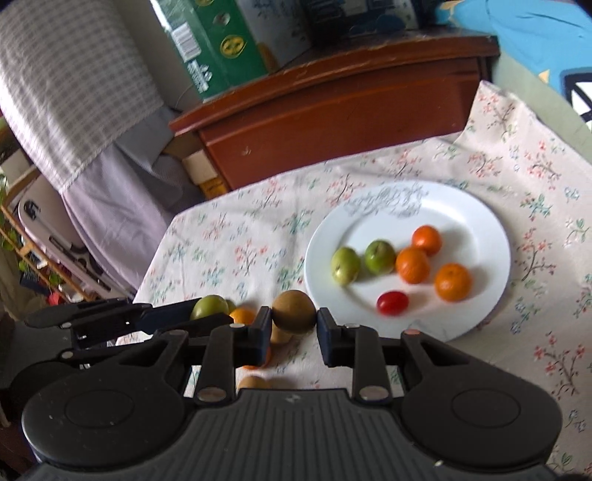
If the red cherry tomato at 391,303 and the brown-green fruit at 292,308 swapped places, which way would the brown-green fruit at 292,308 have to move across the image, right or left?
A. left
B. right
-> B
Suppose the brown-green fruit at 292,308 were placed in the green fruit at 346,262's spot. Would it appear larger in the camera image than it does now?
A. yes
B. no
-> B
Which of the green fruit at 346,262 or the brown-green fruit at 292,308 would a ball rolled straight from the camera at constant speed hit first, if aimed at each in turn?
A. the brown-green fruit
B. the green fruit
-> A
